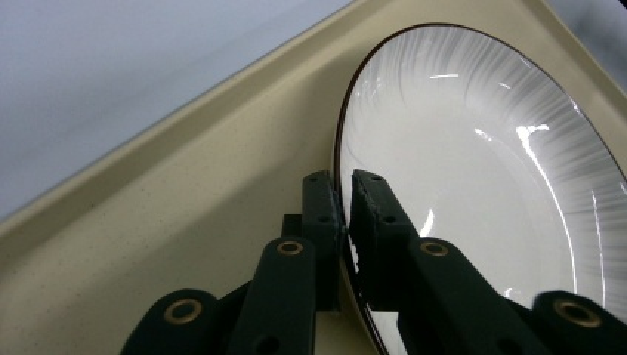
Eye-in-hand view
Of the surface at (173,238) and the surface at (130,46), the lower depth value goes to the surface at (173,238).
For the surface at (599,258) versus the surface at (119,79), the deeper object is the surface at (599,258).
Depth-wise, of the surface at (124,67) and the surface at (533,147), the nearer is the surface at (124,67).
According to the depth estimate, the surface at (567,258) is 17.7 centimeters from the camera.
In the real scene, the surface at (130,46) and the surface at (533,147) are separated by 21.3 centimeters, point to point.
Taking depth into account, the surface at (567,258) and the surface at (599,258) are 1.5 centimeters apart.
